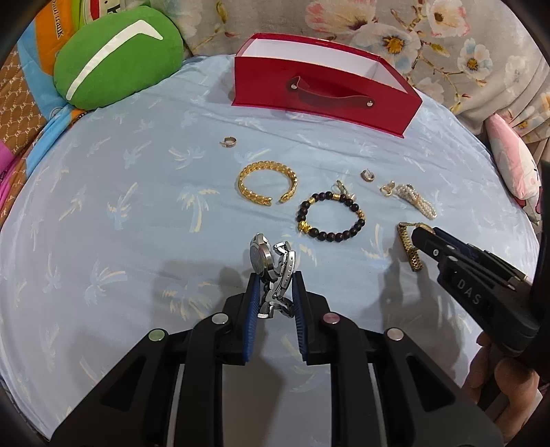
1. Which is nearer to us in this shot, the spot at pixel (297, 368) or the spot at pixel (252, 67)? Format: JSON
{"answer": "spot at pixel (297, 368)"}
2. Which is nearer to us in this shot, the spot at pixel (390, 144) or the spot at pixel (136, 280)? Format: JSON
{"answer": "spot at pixel (136, 280)"}
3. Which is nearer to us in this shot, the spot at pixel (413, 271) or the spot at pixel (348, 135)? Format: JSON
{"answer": "spot at pixel (413, 271)"}
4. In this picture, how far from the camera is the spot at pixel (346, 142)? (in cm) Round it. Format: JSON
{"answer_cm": 28}
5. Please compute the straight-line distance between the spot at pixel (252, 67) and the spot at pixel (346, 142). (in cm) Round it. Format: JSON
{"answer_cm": 18}
